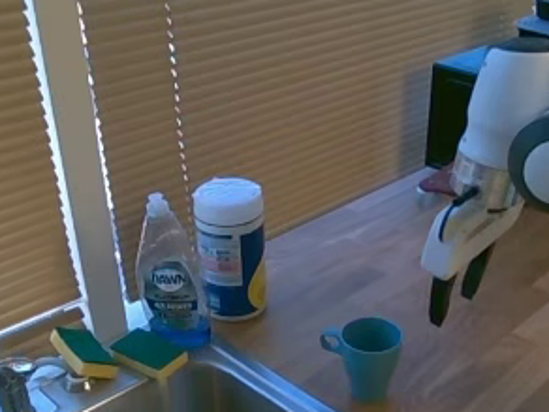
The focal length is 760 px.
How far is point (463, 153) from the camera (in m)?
0.853
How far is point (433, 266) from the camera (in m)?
0.852
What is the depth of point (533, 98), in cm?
78.1
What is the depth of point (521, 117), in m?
0.791
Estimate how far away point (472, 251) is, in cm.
89.2
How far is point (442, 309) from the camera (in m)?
0.929
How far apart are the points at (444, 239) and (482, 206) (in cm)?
6.5
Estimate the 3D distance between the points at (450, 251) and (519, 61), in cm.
21.0
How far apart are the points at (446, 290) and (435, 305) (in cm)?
3.4
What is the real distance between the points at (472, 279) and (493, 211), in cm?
14.9
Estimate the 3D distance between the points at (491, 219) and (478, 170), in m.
0.091
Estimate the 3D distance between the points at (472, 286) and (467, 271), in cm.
2.2
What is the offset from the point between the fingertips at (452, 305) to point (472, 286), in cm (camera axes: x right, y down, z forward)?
3.1, -2.4, 1.7
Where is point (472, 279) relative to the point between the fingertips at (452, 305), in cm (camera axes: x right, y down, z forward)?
3.0, -3.4, 1.3
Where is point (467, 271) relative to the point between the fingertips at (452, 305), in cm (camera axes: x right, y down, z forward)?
2.3, -4.4, 1.4
